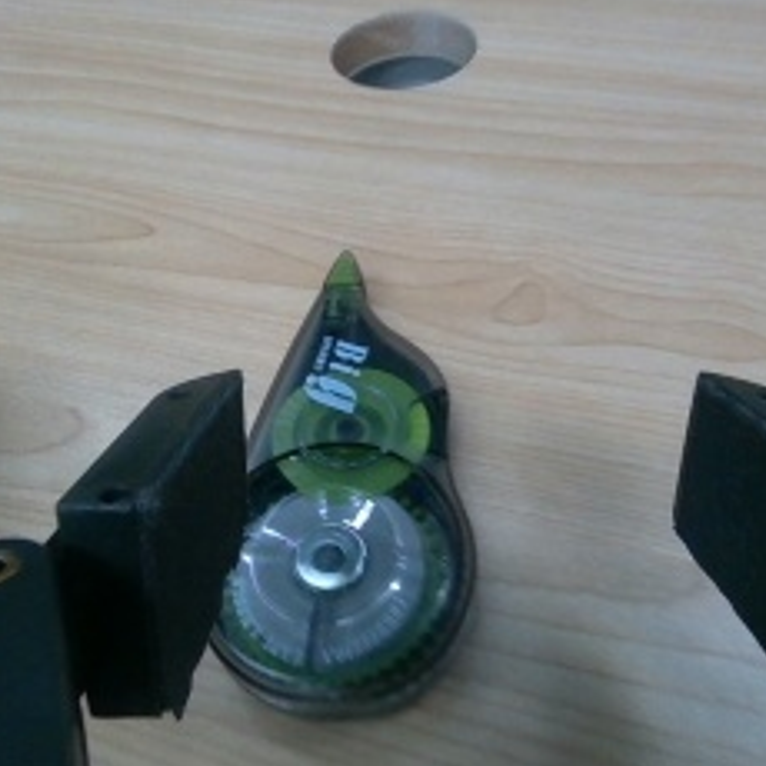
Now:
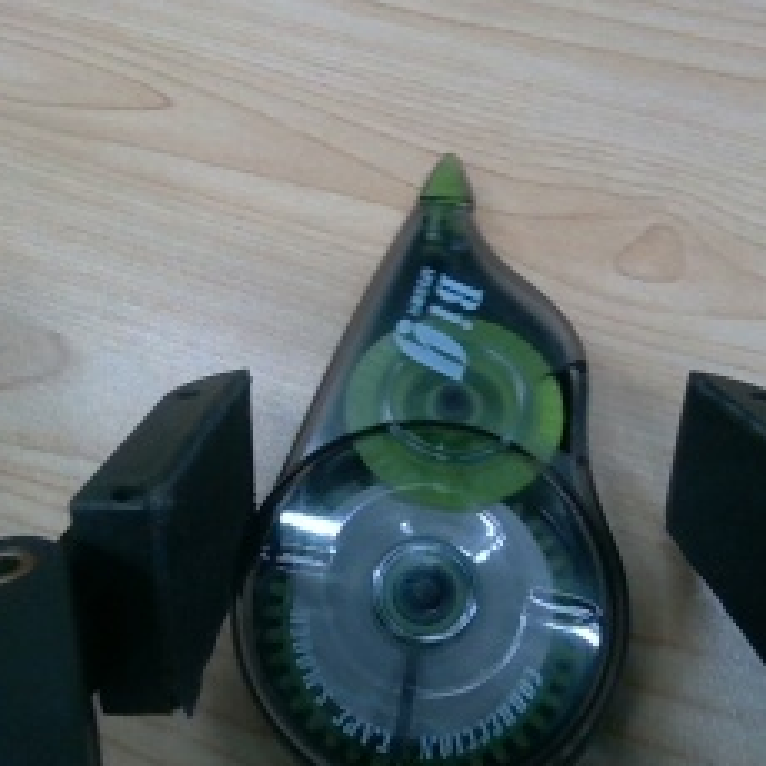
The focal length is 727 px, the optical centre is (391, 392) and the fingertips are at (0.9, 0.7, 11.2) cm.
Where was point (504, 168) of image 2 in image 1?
[408, 252]
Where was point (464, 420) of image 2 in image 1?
[357, 440]
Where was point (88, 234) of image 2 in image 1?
[95, 334]
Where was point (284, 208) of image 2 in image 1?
[242, 300]
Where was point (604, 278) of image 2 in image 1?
[484, 325]
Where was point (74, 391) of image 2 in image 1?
[91, 448]
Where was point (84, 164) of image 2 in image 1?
[91, 283]
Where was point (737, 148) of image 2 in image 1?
[587, 217]
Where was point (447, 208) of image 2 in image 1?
[343, 291]
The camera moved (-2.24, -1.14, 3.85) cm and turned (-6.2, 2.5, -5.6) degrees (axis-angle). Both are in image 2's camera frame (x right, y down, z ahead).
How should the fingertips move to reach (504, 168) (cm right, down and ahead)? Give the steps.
Match in image 1: (408, 252)
Lens distortion: small
Corrected for the turn = (408, 252) rotated by (6.2, -2.5, 5.6) degrees = (394, 169)
Parallax in x = 394 − 504 = -110 px
Pixels from centre = 394 − 391 = 3 px
Depth = (focal length × move right − pixels from centre × move ahead) ÷ parallax = (727 × (-2.24) − 3 × 3.85) ÷ (-110) = (-1628.48 − 11.55) ÷ (-110) = -1640.03 ÷ (-110) = 14.9 cm
Right of the camera = (x − centre x) × depth ÷ focal length = (504 − 391) × 14.9 ÷ 727 = 2.3 cm
Down from the camera = (y − centre y) × depth ÷ focal length = (168 − 392) × 14.9 ÷ 727 = -4.6 cm
Offset = (right, down, depth) − fingertips = (2.3, -4.6, 14.9) − (0.9, 0.7, 11.2) = (1.4, -5.3, 3.7) cm
If I closed now, would that point be between the fingertips? no
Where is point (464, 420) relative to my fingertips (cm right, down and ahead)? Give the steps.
Match in image 1: (357, 440)
Lens distortion: small
Corrected for the turn = (357, 440) rotated by (6.2, -2.5, 5.6) degrees = (325, 356)
Parallax in x = 325 − 464 = -139 px
Pixels from centre = 325 − 391 = -66 px
Depth = (focal length × move right − pixels from centre × move ahead) ÷ parallax = (727 × (-2.24) − (-66) × 3.85) ÷ (-139) = (-1628.48 − (-254.1)) ÷ (-139) = -1374.38 ÷ (-139) = 9.9 cm
Right of the camera = (x − centre x) × depth ÷ focal length = (464 − 391) × 9.9 ÷ 727 = 1.0 cm
Down from the camera = (y − centre y) × depth ÷ focal length = (420 − 392) × 9.9 ÷ 727 = 0.4 cm
Offset = (right, down, depth) − fingertips = (1.0, 0.4, 9.9) − (0.9, 0.7, 11.2) = (0.1, -0.3, -1.3) cm
If I closed now, would that point be between the fingertips? yes
